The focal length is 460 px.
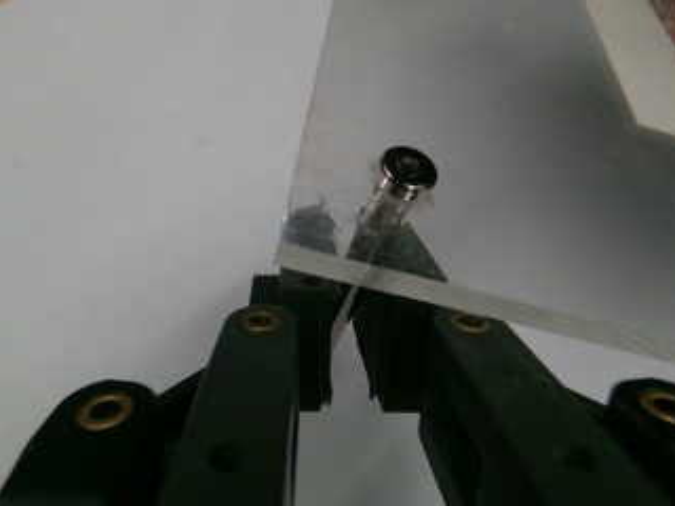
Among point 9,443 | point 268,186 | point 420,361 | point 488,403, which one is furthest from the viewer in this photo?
point 268,186

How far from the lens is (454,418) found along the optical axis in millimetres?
71

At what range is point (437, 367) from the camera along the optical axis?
74mm

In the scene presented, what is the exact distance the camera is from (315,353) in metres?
0.080

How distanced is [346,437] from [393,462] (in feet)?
0.040

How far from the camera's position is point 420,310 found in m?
0.080

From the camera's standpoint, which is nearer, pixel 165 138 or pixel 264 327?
pixel 264 327

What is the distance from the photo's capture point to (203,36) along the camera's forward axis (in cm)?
20.7

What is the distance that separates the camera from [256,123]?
17.6cm

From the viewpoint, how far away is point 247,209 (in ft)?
0.494

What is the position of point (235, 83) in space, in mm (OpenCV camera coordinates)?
(-43, -71, 189)

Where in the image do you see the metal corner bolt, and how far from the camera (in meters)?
(410, 167), 0.087 meters

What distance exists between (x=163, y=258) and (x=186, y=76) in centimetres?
9.3

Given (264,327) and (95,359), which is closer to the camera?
(264,327)

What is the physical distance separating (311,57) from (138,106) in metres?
0.078

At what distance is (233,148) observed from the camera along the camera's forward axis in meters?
0.167

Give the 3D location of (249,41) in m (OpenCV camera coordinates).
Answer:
(-0.040, -0.098, 0.208)

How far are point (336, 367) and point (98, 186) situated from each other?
102 mm
